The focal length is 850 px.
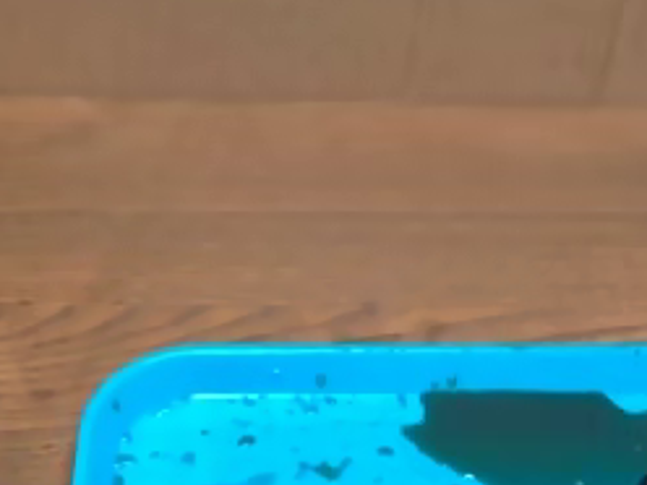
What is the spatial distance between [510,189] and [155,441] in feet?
0.970

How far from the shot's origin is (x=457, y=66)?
0.630m

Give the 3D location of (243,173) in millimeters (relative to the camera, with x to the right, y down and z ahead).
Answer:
(-50, -42, 517)

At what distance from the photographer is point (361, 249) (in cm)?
45.6

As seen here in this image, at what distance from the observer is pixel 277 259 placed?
44.1cm

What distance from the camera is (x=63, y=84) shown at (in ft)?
1.952

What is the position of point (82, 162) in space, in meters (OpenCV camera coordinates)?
(-0.151, -0.049, 0.512)

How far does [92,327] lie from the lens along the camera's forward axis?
14.82 inches

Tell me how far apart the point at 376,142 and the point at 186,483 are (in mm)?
321

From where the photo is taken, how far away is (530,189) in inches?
21.00

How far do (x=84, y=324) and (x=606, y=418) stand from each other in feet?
0.734

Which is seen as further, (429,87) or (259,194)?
(429,87)

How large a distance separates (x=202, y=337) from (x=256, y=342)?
0.025 metres

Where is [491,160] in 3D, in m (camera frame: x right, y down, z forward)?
(0.106, -0.053, 0.565)

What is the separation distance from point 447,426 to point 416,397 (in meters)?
0.019

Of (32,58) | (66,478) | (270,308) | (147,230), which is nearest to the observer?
(66,478)

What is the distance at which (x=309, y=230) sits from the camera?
0.467 metres

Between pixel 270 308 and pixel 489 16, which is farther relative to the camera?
pixel 489 16

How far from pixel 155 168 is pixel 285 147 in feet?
0.294

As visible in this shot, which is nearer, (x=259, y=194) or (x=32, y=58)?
(x=259, y=194)

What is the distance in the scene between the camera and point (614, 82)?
0.654 meters

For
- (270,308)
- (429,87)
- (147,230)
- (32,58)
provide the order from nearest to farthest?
(270,308), (147,230), (32,58), (429,87)

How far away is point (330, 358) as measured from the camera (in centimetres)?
35.4
